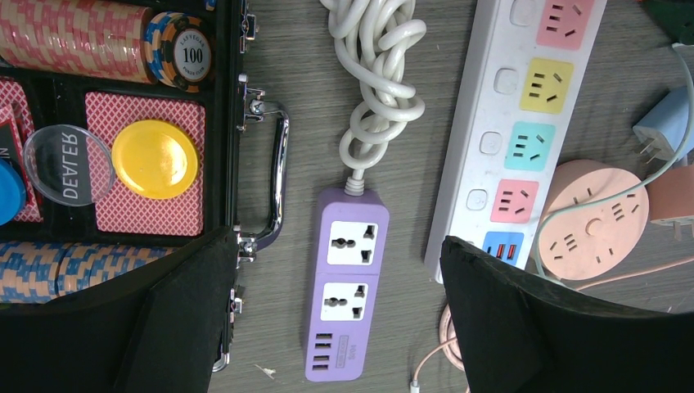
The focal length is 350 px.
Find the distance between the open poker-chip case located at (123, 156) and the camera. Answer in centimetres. Depth: 21.2 cm.
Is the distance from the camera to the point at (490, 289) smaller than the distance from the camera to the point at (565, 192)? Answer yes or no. yes
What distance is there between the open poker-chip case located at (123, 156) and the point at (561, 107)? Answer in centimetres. 29.0 cm
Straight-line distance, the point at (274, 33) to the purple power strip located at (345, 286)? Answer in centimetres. I'd say 18.4 cm.
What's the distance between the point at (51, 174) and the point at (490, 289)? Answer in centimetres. Around 25.1 cm.
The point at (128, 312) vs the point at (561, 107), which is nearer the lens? The nearer one is the point at (128, 312).
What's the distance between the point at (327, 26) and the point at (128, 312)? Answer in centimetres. approx 21.3 cm
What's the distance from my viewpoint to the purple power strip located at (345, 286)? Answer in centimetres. 26.6 cm or so.
